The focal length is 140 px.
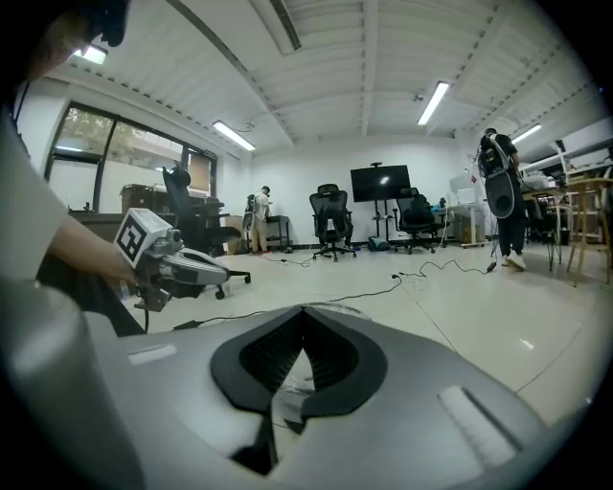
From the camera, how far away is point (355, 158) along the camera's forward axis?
303.7 centimetres

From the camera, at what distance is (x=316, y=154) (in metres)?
3.275

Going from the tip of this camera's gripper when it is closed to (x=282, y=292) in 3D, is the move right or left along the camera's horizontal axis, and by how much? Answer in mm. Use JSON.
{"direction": "left", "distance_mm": 178}

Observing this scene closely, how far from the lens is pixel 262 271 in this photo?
5.700 ft

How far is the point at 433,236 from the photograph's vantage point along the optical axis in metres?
2.379

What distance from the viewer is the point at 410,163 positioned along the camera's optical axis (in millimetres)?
2688

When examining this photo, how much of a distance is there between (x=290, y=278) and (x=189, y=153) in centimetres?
357.7

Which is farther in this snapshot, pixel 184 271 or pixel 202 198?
pixel 202 198

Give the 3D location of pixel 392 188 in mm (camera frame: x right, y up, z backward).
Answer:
(1718, 1048, -2543)

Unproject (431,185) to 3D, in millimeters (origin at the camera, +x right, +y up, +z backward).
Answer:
(2874, 1271, -2578)

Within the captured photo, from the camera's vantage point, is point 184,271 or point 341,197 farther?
point 341,197

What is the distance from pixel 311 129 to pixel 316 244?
9.158 feet

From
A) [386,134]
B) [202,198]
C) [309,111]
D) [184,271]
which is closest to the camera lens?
[184,271]

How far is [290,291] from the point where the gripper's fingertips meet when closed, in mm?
1044

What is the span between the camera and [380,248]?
2.463m

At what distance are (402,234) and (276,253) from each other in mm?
2824

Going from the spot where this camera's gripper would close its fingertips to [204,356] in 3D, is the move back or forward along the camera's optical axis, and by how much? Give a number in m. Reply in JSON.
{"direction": "back", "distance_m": 0.065}

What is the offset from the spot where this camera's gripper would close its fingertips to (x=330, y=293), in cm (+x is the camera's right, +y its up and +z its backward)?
(18.6, -32.6, -88.8)

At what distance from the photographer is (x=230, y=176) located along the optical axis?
10.946 feet

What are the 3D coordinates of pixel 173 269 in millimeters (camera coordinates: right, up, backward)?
(-199, -43, -171)

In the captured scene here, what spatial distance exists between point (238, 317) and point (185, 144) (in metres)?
3.793

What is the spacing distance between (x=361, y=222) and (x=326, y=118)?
2.455m

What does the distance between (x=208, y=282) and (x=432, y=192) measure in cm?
402.7

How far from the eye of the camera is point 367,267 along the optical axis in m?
1.535

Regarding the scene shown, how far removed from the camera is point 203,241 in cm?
94.5

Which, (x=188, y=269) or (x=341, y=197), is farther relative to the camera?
(x=341, y=197)

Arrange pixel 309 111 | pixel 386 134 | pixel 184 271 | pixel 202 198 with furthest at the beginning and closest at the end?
pixel 386 134 > pixel 309 111 > pixel 202 198 > pixel 184 271
